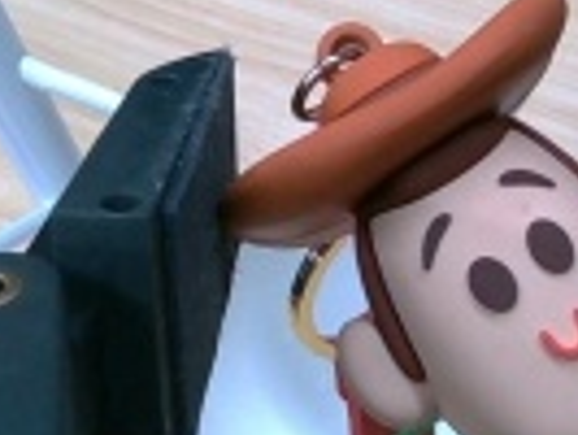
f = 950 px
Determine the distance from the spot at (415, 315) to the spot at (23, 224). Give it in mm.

216 mm

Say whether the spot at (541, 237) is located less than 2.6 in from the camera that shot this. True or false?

False

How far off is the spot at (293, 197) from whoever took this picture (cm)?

9.4 cm

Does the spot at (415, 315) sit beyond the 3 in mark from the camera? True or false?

True

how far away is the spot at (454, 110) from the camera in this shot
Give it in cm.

9.1 cm

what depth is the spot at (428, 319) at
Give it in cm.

8.9 cm

